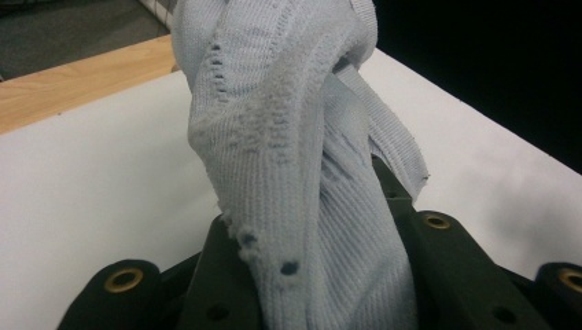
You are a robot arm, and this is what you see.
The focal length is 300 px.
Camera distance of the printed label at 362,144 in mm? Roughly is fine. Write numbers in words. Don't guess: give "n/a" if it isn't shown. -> n/a
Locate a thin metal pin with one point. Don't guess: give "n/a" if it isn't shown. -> n/a
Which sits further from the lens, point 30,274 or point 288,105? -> point 30,274
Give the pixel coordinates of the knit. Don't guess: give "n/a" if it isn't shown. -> 302,158
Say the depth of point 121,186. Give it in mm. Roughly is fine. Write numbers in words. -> two hundred forty-two millimetres
